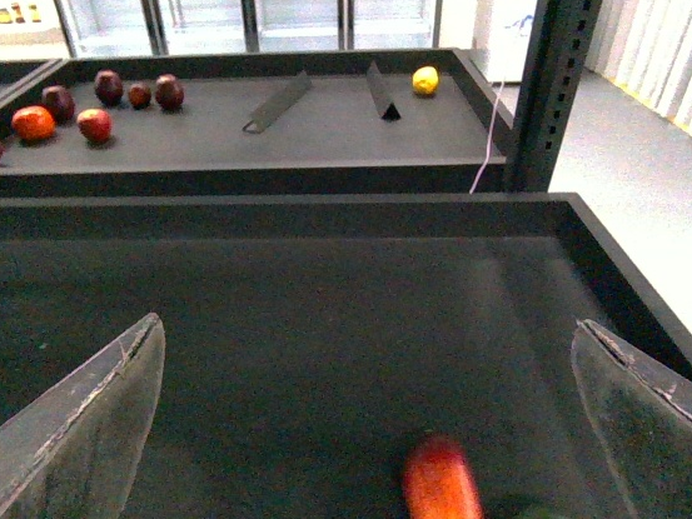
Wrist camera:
How far does the red apple seen at (94,121) sit from the dark tray seen at (344,325)?
(A) 20.2in (B) 30.9in (C) 47.1in
=> (B) 30.9in
How wide does the red apple seen at (94,121) measure?
(A) 1.5in (B) 0.6in (C) 2.5in (D) 0.9in
=> (C) 2.5in
Can you tell me which is farther away, the yellow fruit seen at (424,78) or the dark tray seen at (344,325)?
(A) the yellow fruit (B) the dark tray
=> (A) the yellow fruit
